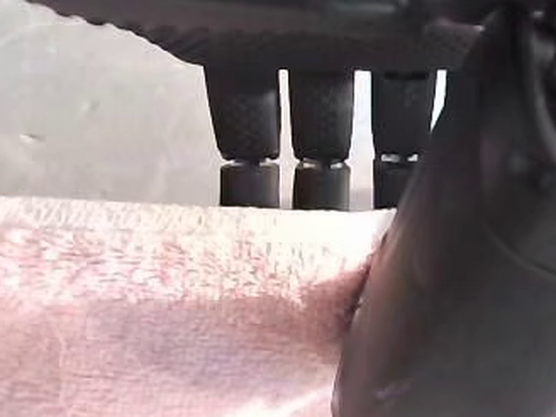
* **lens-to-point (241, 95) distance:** 127 millimeters
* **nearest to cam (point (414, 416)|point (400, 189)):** point (414, 416)
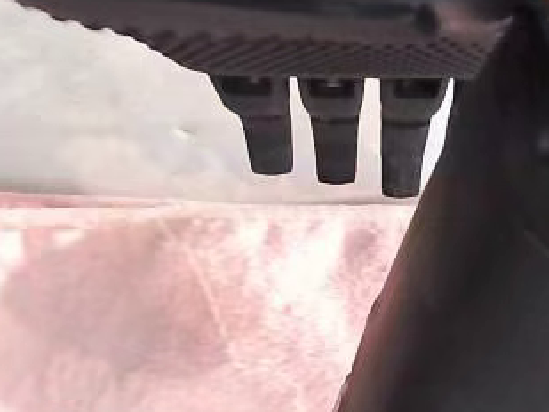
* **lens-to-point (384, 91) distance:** 138 millimeters
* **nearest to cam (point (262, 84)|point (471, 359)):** point (471, 359)
